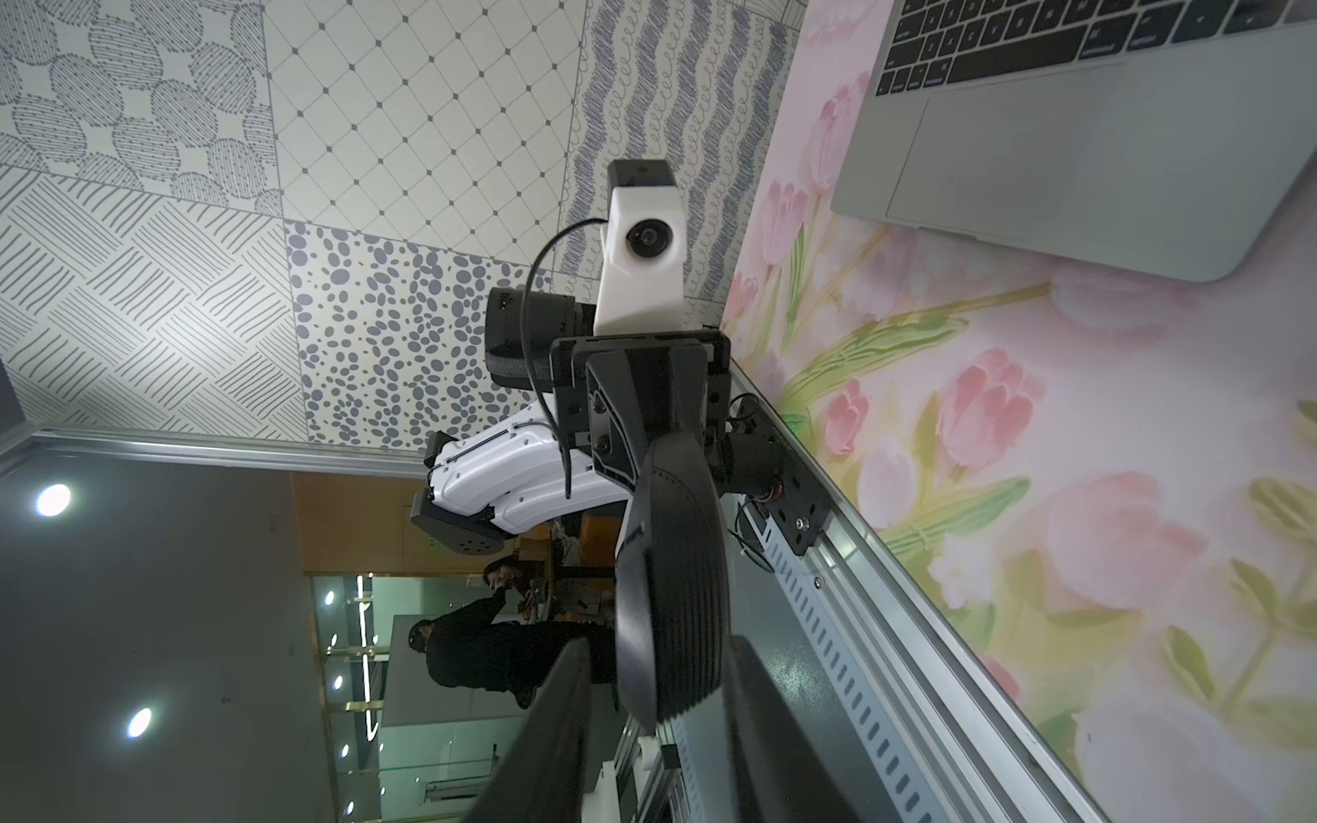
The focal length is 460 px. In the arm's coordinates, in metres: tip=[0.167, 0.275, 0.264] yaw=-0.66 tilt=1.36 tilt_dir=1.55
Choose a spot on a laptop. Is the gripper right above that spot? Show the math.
Laptop: at (1104, 132)
Where the gripper would land: (1315, 657)
Offset right in the picture ≈ 0.025 m, after correcting for the viewing angle (in raw pixels, the point is left of the landing spot)
Offset up in the picture ≈ 0.232 m
Picture right, in the arm's axes = (cos(yaw), sin(yaw)) = (cos(-0.66), sin(-0.66)) = (0.790, -0.613)
Picture up, in the arm's axes = (-sin(yaw), cos(yaw)) = (0.613, 0.790)
Move = offset right × picture right + offset up × picture up = 0.025 × (0.790, -0.613) + 0.232 × (0.613, 0.790) = (0.162, 0.168) m
Goal = tip + move = (0.167, 0.275) + (0.162, 0.168) = (0.329, 0.443) m
Length of the move = √(0.162² + 0.168²) = 0.233 m
Lined up (within 0.02 m)? 0.233 ≥ 0.02, so no
